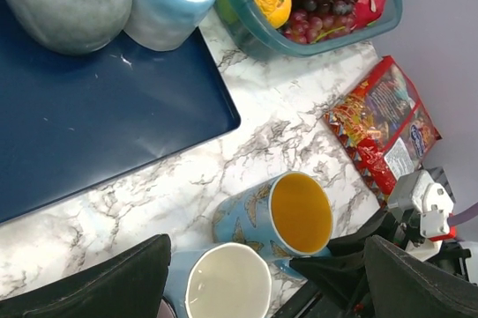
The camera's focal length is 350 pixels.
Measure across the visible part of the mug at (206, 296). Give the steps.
Actual size ≈ 8.8 cm
Endpoints: (169, 301), (271, 290)
Apparent size = √((271 − 169)² + (301 − 290)²) = 103 px
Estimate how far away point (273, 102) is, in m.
0.494
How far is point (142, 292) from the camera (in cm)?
12.1
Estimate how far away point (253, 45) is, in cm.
46.2
